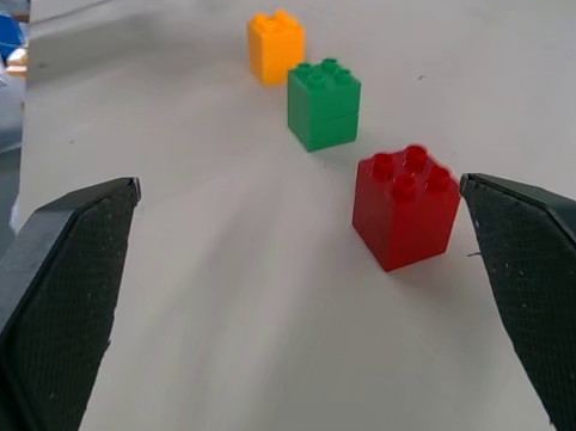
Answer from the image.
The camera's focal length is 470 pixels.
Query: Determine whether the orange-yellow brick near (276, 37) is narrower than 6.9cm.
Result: Yep.
